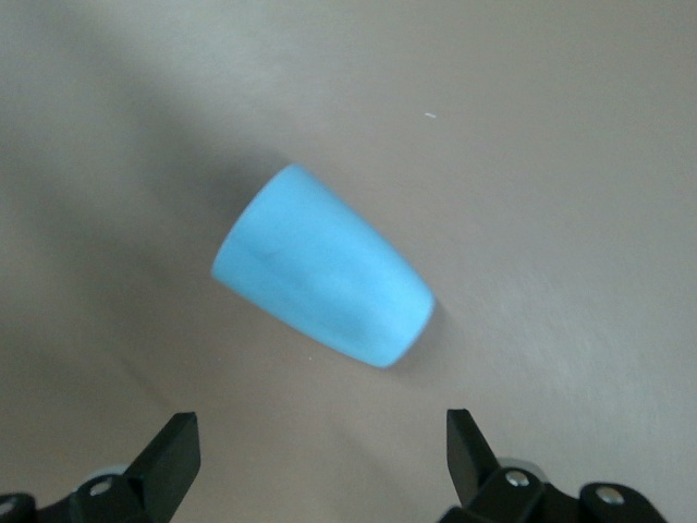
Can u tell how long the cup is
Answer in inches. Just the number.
4.4
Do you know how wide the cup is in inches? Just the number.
2.7
